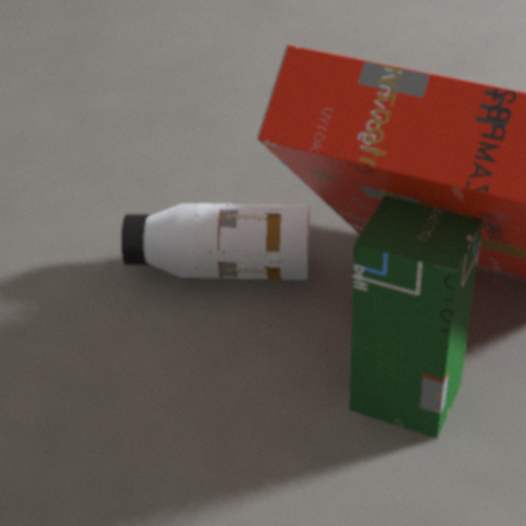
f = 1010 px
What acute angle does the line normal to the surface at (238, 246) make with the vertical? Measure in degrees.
57
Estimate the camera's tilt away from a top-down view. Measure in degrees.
49
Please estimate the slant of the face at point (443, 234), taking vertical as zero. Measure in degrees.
90
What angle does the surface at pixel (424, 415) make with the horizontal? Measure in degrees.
90
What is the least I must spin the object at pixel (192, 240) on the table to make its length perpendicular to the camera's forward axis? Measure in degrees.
4
